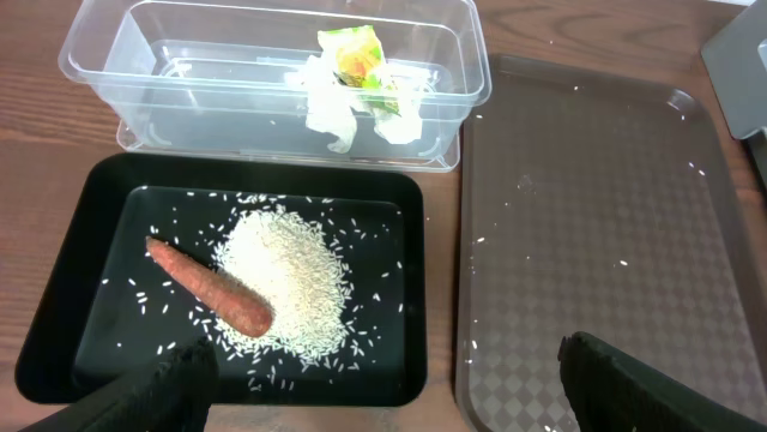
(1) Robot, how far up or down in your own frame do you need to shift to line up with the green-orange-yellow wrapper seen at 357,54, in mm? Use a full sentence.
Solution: In the tool frame, the up-or-down offset from the tool line to the green-orange-yellow wrapper seen at 357,54 is 47 mm up.
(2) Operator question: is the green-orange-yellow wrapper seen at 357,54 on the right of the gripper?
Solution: nope
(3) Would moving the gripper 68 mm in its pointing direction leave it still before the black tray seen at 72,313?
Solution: yep
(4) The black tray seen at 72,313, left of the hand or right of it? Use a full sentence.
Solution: In the photo, the black tray seen at 72,313 is found to the left of the gripper.
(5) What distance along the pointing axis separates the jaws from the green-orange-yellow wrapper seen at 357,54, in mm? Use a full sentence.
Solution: The approach depth from the fingertips to the green-orange-yellow wrapper seen at 357,54 is about 339 mm.
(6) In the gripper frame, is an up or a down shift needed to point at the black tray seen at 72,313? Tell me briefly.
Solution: Move the gripper down.
